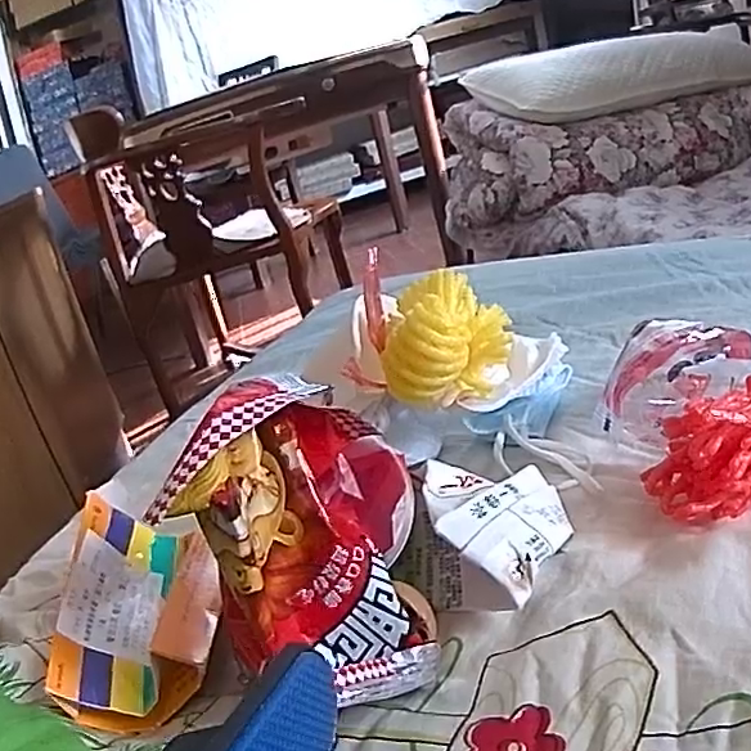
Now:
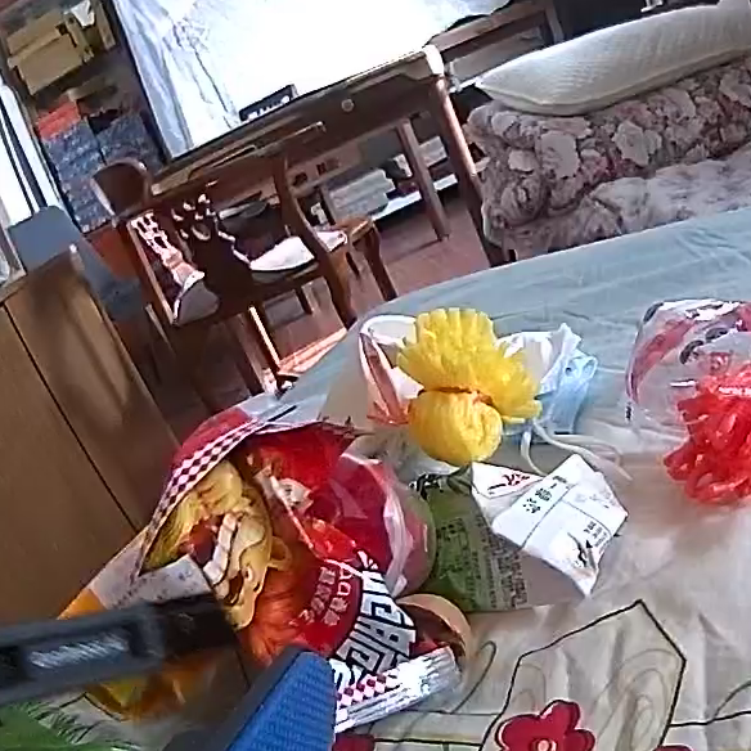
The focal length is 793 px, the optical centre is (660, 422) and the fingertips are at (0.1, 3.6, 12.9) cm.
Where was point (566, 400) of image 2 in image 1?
[540, 406]
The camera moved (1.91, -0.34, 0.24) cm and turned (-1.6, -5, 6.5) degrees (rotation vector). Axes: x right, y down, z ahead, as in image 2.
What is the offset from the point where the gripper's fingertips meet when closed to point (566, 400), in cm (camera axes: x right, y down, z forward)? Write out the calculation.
Match in image 1: (540, 406)
Lens distortion: small
Corrected for the turn = (540, 406) rotated by (1.6, 5, -6.5) degrees = (608, 394)
Parallax in x = 608 - 566 = 42 px
Pixels from centre = 608 - 660 = -52 px
Depth = (focal length · move right - pixels from centre · move ahead) / parallax = (793 · 1.91 - (-52) · 0.24) / 42 = (1514.63 - (-12.48)) / 42 = 1527.11 / 42 = 36.4 cm
Right of the camera = (x - centre x) · depth / focal length = (566 - 660) · 36.4 / 793 = -4.3 cm
Down from the camera = (y - centre y) · depth / focal length = (400 - 422) · 36.4 / 793 = -1.0 cm
From the fingertips = (right, down, depth) - fingertips = (-4.3, -1.0, 36.4) - (0.1, 3.6, 12.9) = (-4.4, -4.6, 23.5) cm
Is that point where the fingertips would close? no
